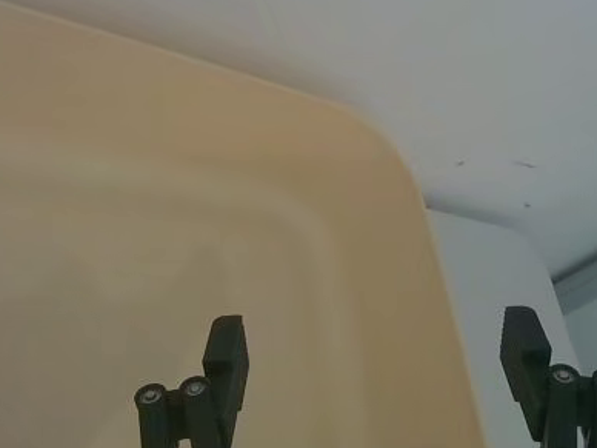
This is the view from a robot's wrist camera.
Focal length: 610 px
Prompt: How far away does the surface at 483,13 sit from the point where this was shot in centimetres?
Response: 29.7 centimeters

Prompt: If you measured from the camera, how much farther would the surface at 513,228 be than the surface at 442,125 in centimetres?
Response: 12.7 centimeters

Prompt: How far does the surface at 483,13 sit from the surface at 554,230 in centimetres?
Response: 27.7 centimeters

